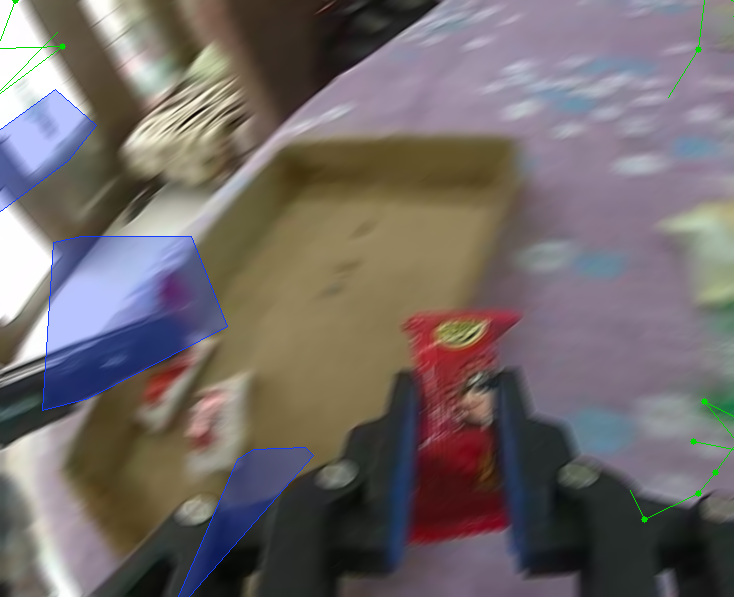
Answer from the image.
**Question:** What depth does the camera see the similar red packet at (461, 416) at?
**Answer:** About 11 centimeters

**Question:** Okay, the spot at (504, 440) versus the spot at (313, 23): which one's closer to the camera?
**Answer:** The spot at (504, 440)

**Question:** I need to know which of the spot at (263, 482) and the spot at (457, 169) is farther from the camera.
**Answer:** The spot at (457, 169)

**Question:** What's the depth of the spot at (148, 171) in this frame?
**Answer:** About 242 centimeters

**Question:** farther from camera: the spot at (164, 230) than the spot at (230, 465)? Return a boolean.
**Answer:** True

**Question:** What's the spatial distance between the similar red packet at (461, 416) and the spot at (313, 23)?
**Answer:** About 149 centimeters

